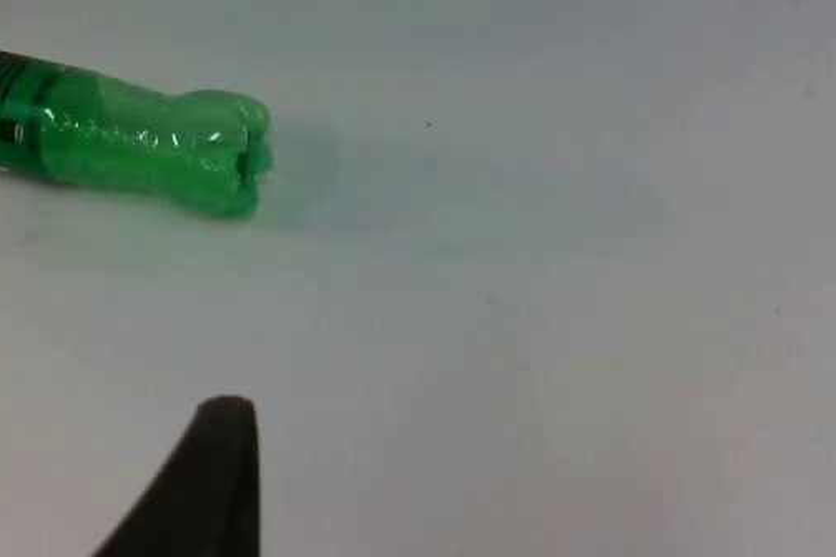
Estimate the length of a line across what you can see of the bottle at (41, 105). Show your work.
Actual span: about 5.4 cm
Endpoints: (27, 174), (51, 63)
Span in pixels = sqrt((51 - 27)^2 + (174 - 63)^2) = 114 px
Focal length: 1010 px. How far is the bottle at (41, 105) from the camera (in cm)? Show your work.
Distance from the camera = focal length * actual span / span in pixels = 1010 * 5.4 / 114 = 47.8 cm
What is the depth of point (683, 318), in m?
0.446
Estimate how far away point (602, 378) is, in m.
0.428
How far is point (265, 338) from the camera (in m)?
0.447
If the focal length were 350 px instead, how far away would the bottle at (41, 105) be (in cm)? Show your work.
Distance from the camera = focal length * actual span / span in pixels = 350 * 5.4 / 114 = 16.6 cm
